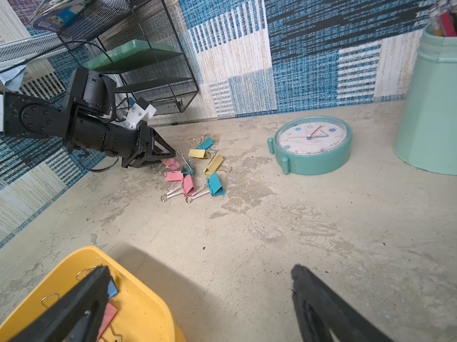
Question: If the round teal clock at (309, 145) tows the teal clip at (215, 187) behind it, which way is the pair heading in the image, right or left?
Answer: Right

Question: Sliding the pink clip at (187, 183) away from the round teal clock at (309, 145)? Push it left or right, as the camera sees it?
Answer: Left

